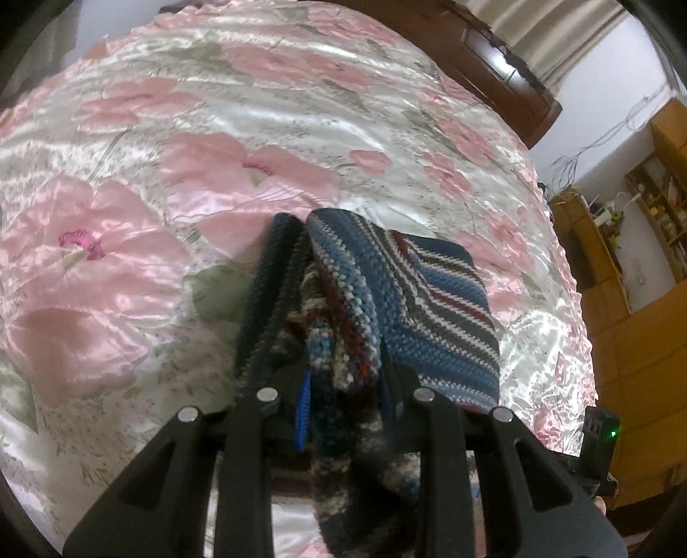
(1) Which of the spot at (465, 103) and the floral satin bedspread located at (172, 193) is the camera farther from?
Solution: The spot at (465, 103)
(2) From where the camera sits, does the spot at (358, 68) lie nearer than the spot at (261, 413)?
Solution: No
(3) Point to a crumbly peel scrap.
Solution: No crumbly peel scrap in this image
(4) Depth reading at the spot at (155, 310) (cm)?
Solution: 16.1 cm
